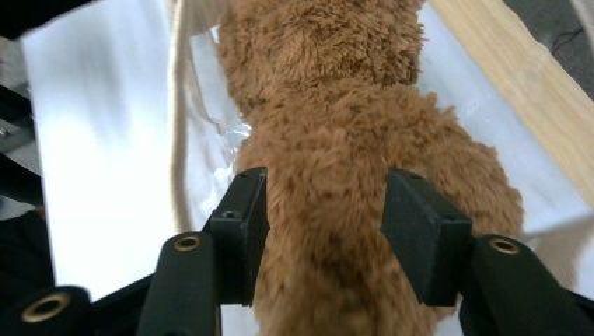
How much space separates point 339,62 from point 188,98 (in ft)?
0.85

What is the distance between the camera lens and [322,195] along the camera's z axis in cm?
13.2

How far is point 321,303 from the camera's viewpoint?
12.0 cm

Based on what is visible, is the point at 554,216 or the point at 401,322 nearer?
the point at 401,322

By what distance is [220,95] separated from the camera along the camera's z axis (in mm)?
361

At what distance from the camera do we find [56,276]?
0.32 meters

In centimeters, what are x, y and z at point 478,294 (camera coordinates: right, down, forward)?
(3.8, 2.7, 6.3)

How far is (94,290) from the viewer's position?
1.020 feet

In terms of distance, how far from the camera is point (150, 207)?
0.33m

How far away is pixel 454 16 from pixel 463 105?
0.12 metres

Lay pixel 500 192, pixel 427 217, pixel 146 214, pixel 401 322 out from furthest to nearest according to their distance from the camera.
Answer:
pixel 146 214 > pixel 500 192 > pixel 401 322 > pixel 427 217

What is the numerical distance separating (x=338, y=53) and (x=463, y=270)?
0.410ft

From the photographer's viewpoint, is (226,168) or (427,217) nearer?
(427,217)

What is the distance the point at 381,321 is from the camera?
0.12m

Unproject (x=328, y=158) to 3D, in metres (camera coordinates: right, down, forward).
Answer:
(0.014, -0.004, 0.137)

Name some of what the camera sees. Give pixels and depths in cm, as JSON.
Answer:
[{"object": "plush toy", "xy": [336, 105], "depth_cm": 15.2}]

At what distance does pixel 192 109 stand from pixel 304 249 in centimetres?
28.6

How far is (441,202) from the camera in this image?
0.250 ft
